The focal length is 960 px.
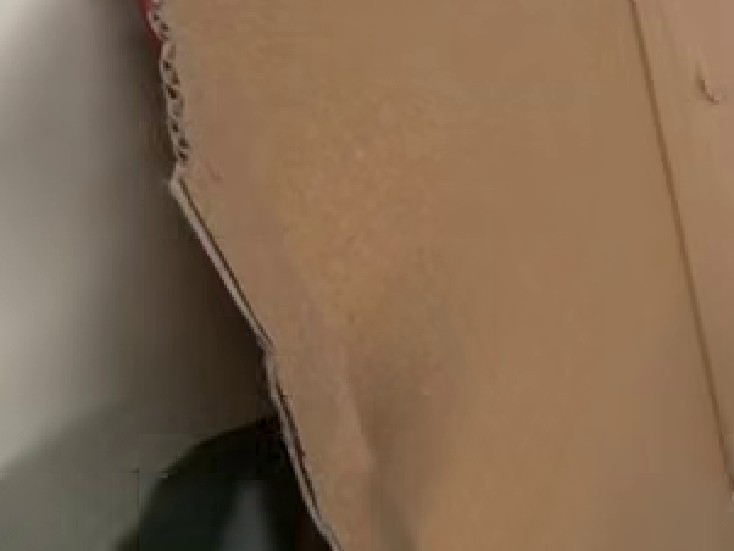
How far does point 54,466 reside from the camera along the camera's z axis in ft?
0.29

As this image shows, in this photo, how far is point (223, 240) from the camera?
3.61 inches

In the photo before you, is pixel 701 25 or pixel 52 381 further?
pixel 701 25

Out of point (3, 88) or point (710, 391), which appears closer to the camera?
point (3, 88)

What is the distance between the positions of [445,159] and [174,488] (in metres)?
0.08

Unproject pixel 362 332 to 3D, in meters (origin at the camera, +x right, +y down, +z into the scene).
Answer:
(0.000, 0.007, 0.120)

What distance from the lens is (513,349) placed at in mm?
159

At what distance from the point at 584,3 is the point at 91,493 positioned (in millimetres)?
187

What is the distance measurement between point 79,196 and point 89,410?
0.02 meters

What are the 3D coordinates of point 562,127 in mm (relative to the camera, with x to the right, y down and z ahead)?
(42, -31, 205)

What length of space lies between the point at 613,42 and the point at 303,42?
155mm

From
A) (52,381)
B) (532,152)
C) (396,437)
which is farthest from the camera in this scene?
(532,152)

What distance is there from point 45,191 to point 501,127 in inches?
3.84

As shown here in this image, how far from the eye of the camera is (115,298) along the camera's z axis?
95 millimetres

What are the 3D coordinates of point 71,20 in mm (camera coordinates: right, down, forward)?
(-28, -24, 97)

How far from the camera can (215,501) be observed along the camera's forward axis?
0.267 ft

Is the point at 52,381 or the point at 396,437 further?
the point at 396,437

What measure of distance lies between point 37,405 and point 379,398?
46mm

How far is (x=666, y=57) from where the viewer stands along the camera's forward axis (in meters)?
0.29

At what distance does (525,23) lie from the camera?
19.3 centimetres

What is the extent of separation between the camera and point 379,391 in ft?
0.40

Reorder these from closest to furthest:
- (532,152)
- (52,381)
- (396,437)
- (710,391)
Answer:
(52,381)
(396,437)
(532,152)
(710,391)

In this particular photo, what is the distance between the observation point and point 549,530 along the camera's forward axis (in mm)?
160
